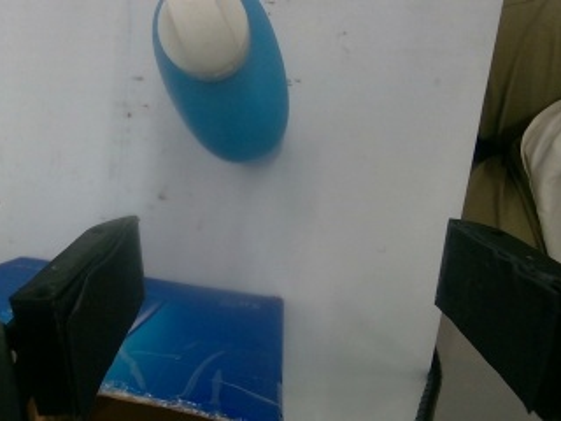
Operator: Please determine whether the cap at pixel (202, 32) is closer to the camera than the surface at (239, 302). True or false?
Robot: True
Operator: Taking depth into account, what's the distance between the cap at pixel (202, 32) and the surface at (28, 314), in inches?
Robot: 4.2 in
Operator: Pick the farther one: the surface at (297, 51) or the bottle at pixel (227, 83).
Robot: The surface at (297, 51)
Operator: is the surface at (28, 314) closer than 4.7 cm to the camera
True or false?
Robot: False
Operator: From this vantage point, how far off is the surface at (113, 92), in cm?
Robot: 31.7 cm
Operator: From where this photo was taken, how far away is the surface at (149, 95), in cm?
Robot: 31.8 cm
